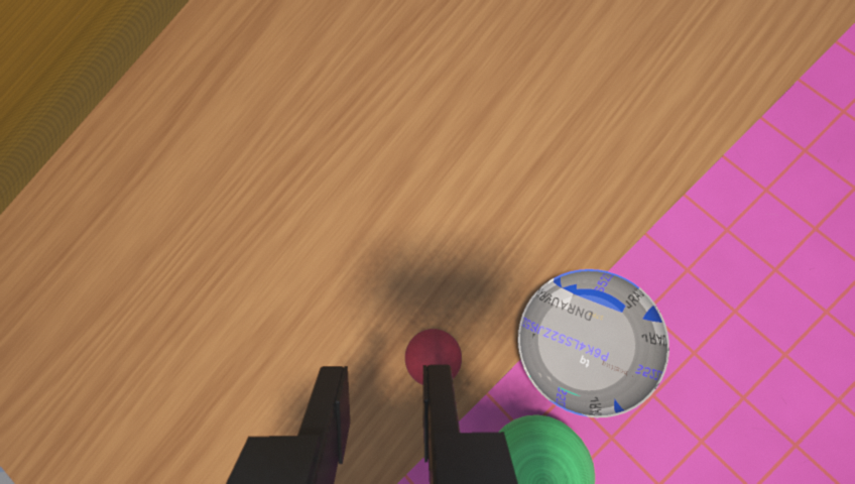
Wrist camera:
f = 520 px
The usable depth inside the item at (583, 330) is 0.026 meters.
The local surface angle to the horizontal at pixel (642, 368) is 51°.
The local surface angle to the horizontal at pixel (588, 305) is 0°.
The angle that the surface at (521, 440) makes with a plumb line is 42°.
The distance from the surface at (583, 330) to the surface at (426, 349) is 0.111 meters.
